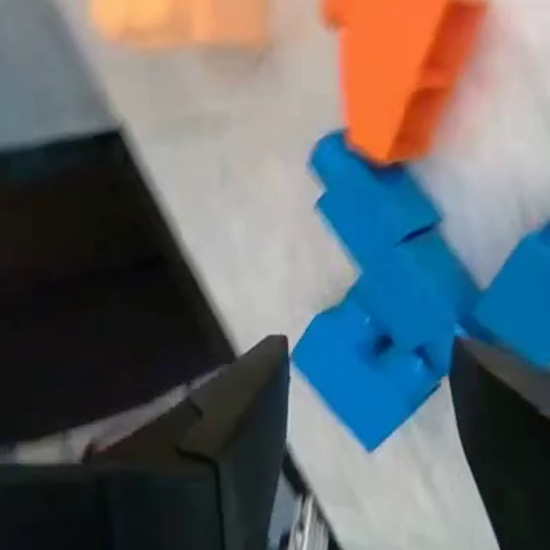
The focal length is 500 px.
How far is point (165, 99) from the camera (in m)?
0.326
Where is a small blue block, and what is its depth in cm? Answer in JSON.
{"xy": [414, 287], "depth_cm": 20.3}
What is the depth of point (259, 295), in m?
0.320
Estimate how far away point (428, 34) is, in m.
0.169
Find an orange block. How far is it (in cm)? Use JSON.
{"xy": [149, 20], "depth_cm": 23.1}
